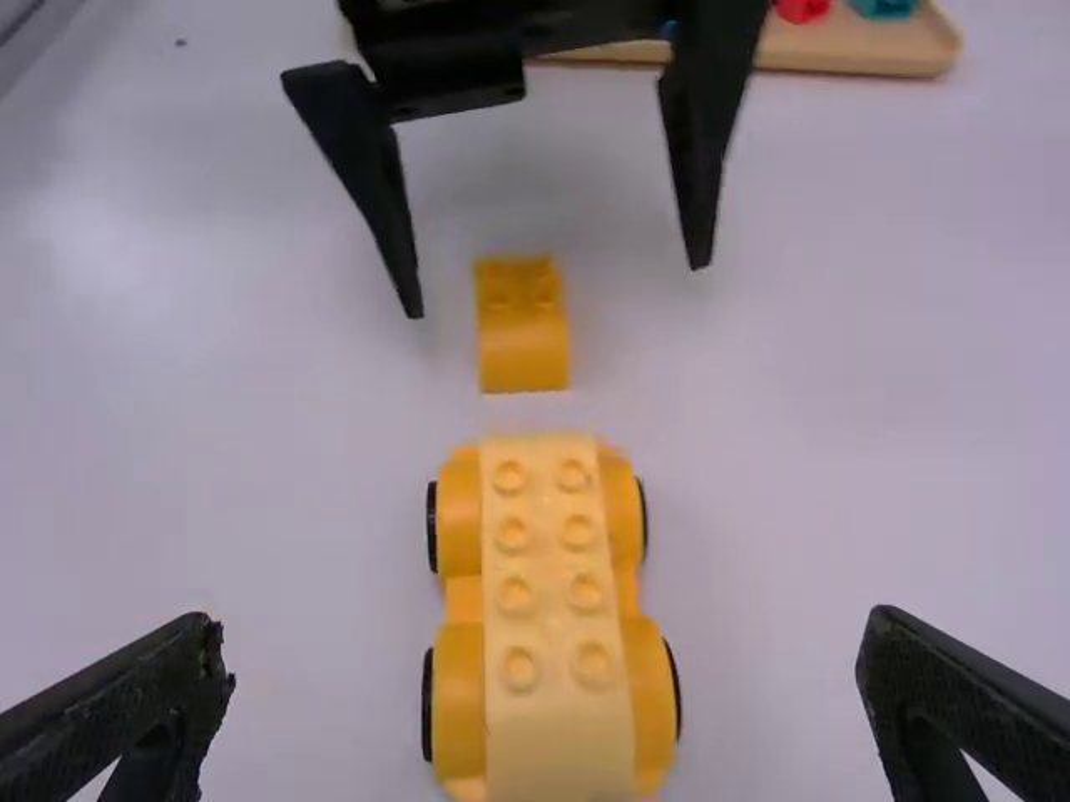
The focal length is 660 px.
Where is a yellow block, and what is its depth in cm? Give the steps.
Position in the image: (519, 291)
Opposite edges: (520, 260), (526, 390)
Size in pixels = √((526 − 520)² + (390 − 260)²) = 130 px
Actual size ≈ 4.9 cm
Depth = focal length × actual size ÷ size in pixels = 660 × 4.9 ÷ 130 = 24.9 cm
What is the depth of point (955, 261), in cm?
29.2
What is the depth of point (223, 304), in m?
0.256
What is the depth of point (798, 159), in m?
0.334
